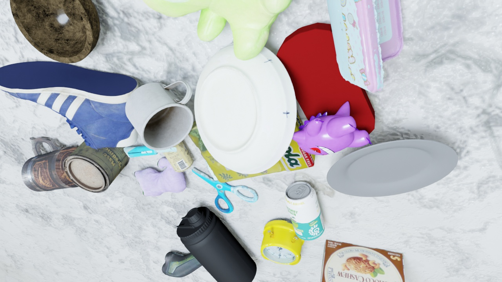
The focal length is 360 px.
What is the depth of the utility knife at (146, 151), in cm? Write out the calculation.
Edge pixels: (125, 152), (176, 147)
Real size across the view ≈ 8.8 cm
Size in the image = √((176 − 125)² + (152 − 147)²) = 51 px
Distance = focal length × real size / size in the image = 360 × 8.8 / 51 = 62.1 cm
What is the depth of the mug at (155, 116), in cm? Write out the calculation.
Edge pixels: (159, 82), (159, 150)
Real size across the view ≈ 10.3 cm
Size in the image = 150 − 82 = 68 px
Distance = focal length × real size / size in the image = 360 × 10.3 / 68 = 54.5 cm
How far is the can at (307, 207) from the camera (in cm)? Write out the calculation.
Edge pixels: (296, 181), (312, 240)
Real size across the view ≈ 10.6 cm
Size in the image = √((312 − 296)² + (240 − 181)²) = 61 px
Distance = focal length × real size / size in the image = 360 × 10.6 / 61 = 62.6 cm
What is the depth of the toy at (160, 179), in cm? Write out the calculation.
Edge pixels: (143, 192), (183, 172)
Real size across the view ≈ 8.5 cm
Size in the image = √((183 − 143)² + (192 − 172)²) = 45 px
Distance = focal length × real size / size in the image = 360 × 8.5 / 45 = 68.0 cm
